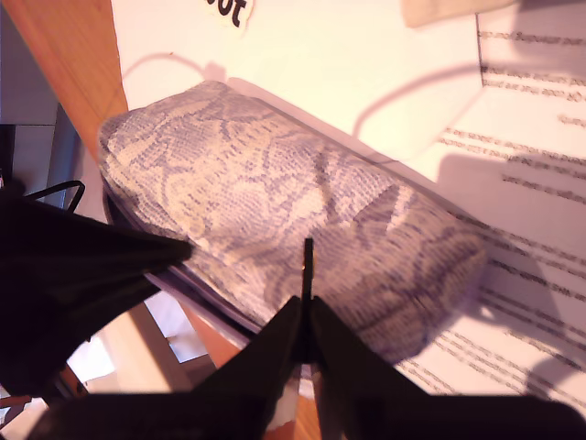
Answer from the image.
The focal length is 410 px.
What's the camera's distance to the spot at (240, 314)? Reply in plain English.

Roughly 6.3 inches from the viewpoint.

Looking at this photo, would you say the spot at (374, 373) is nearer to the camera than the spot at (460, 323)?

yes

the depth at the spot at (403, 67)? Reply in plain English.

It's roughly 7.0 inches from the lens.

